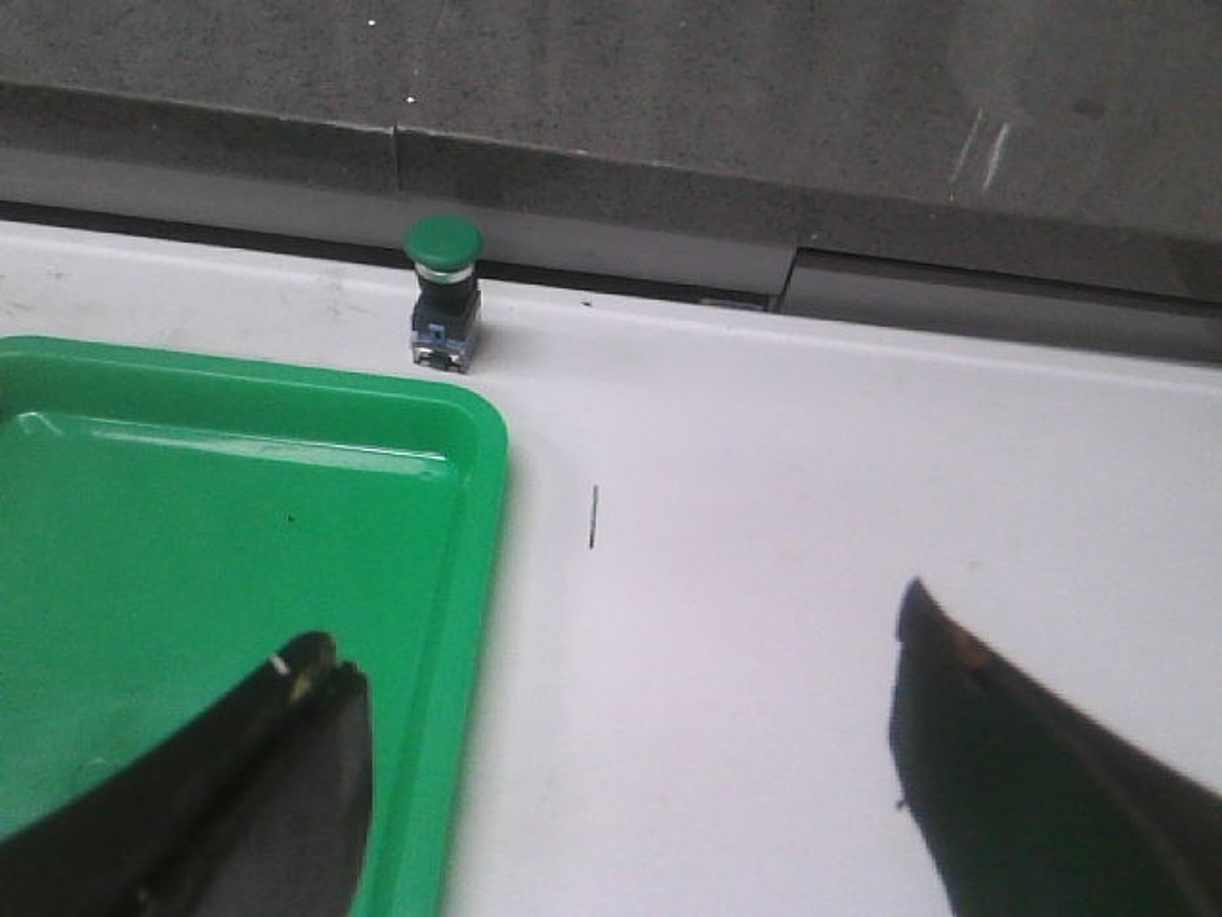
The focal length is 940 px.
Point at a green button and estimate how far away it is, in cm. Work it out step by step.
Location: (443, 243)
Edges: (403, 244), (482, 244)
Size in the image = 482 - 403 = 79 px
Physical size ≈ 3.8 cm
Distance from the camera = focal length × physical size / size in the image = 940 × 3.8 / 79 = 45.2 cm
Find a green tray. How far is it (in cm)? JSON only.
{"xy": [205, 507], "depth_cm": 43.3}
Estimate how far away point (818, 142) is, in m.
0.54
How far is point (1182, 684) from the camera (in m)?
0.44
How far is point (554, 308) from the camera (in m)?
0.56
